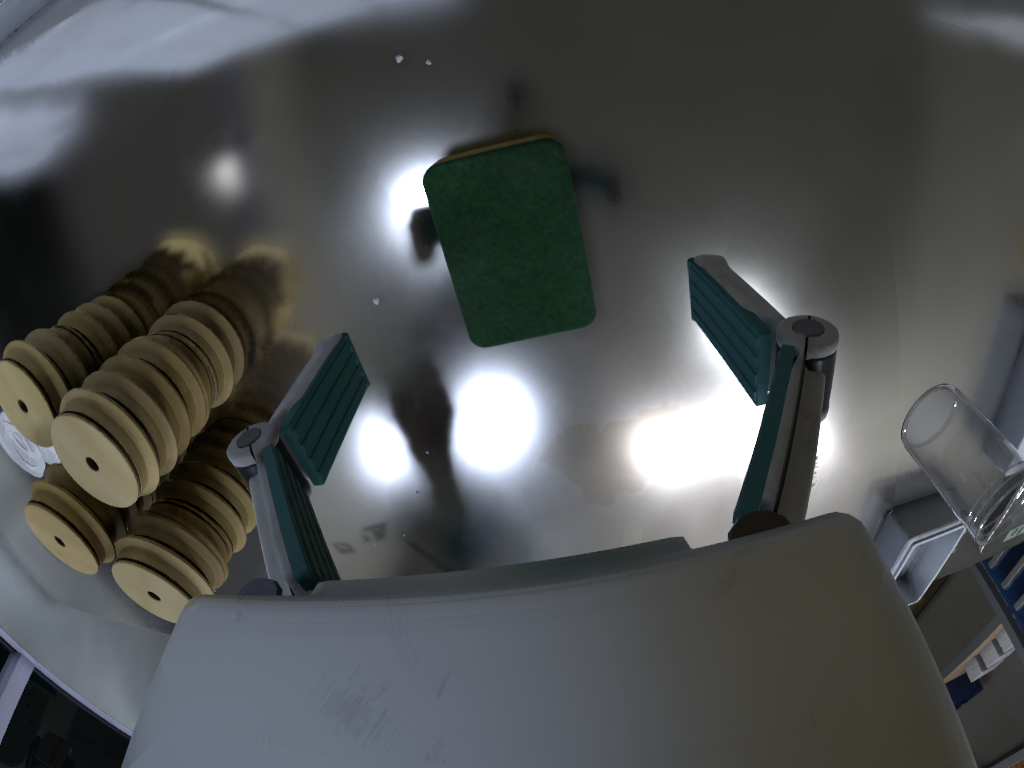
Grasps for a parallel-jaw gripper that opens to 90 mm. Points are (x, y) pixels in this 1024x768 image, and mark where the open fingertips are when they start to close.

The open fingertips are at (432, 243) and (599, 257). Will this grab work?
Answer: Yes

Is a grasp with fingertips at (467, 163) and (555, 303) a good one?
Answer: No

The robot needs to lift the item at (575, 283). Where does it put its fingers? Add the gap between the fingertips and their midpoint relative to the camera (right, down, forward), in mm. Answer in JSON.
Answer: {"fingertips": [[431, 255], [598, 218]], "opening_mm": 87, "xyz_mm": [1, -75, 242]}

